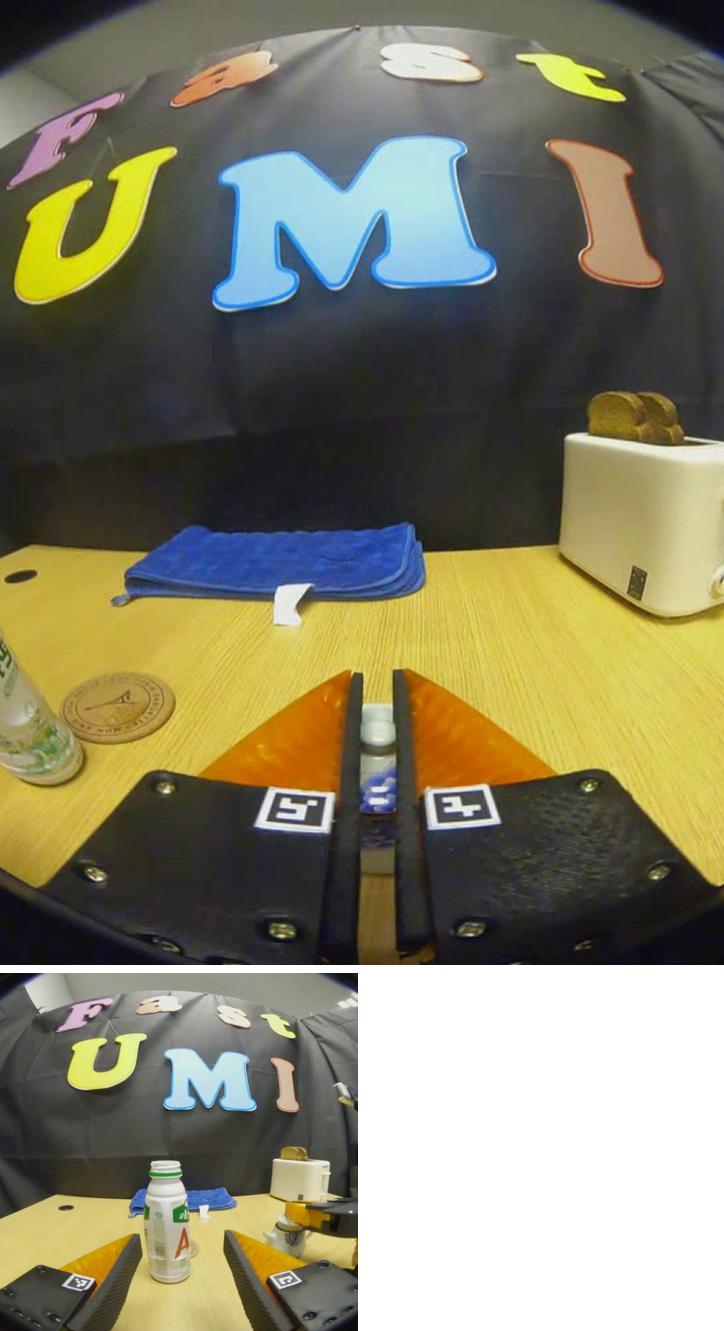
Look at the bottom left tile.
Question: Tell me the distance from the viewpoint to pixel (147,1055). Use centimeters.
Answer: Around 66.5 centimeters.

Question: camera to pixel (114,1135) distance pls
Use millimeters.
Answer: Around 652 millimeters.

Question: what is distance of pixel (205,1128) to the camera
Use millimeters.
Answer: Around 668 millimeters.

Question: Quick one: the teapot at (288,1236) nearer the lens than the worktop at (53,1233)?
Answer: Yes.

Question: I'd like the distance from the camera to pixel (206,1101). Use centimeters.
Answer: Around 66.7 centimeters.

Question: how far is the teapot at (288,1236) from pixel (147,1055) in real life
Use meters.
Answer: Around 0.824 meters.

